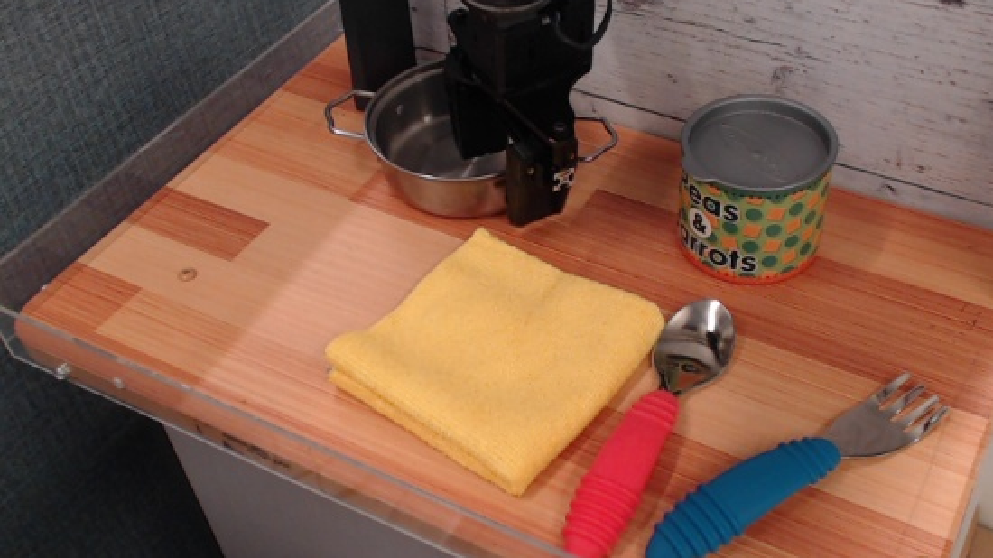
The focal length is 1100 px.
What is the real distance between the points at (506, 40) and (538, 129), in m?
0.04
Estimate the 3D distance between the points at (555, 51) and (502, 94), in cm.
2.9
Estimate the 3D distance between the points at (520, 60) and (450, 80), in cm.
5.8
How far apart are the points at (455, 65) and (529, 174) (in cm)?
7.2
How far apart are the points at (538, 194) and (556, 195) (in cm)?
1.1
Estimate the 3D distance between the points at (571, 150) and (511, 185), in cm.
3.2
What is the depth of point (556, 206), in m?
0.51
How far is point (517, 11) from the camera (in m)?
0.43
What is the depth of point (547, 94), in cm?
46.6
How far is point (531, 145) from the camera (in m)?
0.47
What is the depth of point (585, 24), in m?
0.46
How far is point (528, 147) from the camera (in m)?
0.47
